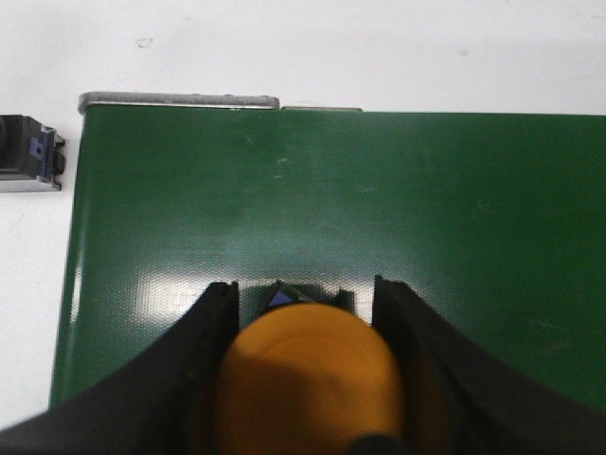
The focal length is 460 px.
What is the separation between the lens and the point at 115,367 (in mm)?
165

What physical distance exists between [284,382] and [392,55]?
218 millimetres

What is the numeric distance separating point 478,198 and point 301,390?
115 millimetres

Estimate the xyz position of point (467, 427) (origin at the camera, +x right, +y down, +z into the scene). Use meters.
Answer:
(0.025, 0.034, 0.072)

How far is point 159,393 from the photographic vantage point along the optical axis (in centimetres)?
7.1

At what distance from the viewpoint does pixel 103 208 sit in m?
0.18

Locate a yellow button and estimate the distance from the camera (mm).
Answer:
(308, 380), 96 mm

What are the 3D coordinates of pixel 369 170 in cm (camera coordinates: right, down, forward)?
(2.6, -1.4, 18.1)

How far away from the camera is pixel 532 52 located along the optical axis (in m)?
0.27

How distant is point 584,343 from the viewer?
6.64 inches

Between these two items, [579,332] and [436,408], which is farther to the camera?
[579,332]

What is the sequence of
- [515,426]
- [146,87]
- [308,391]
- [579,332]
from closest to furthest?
[515,426] < [308,391] < [579,332] < [146,87]

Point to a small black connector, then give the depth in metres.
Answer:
[28,156], 0.222 metres

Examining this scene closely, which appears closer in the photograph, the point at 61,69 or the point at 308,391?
the point at 308,391

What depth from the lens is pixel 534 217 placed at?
0.584ft

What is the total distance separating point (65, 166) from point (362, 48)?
17.7 cm

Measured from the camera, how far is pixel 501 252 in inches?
6.90

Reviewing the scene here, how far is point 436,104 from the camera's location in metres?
0.26

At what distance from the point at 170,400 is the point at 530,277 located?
14.5 centimetres
